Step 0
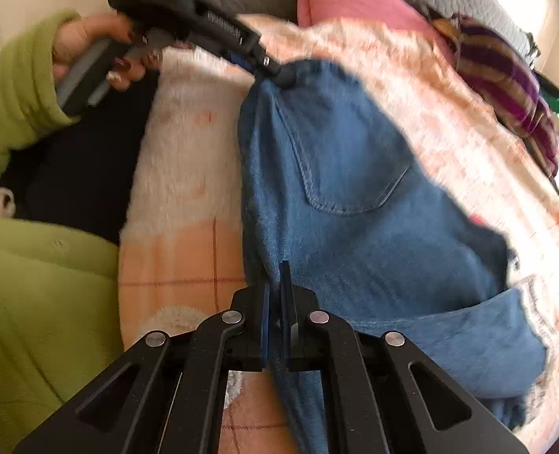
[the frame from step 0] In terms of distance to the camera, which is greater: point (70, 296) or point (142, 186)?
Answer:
The more distant is point (142, 186).
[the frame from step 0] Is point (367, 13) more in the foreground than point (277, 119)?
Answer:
no
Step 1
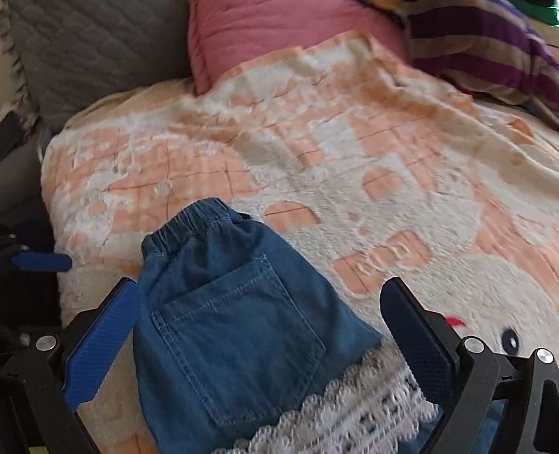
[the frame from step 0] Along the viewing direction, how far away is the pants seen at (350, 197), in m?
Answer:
Approximately 0.177 metres.
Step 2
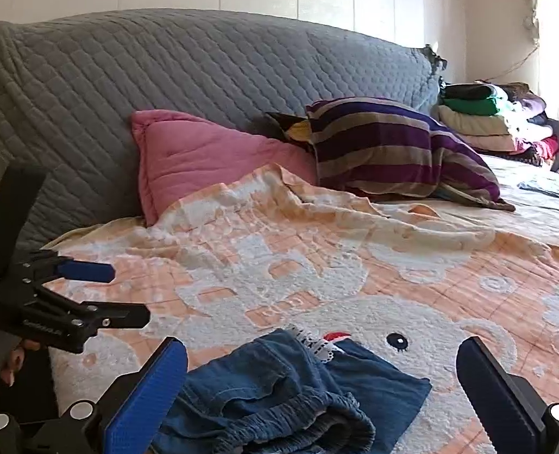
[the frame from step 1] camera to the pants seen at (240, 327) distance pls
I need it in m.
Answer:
Approximately 0.214 metres.
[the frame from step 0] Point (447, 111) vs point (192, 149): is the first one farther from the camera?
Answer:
yes
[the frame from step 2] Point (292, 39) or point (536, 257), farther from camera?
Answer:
Probably point (292, 39).
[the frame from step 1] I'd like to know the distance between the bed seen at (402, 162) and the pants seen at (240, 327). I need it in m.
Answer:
Somewhere around 0.300 metres.
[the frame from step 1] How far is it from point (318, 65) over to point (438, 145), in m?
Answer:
Approximately 0.243 metres.
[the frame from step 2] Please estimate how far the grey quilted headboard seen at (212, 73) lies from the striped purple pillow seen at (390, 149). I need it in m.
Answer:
Roughly 0.567 metres.
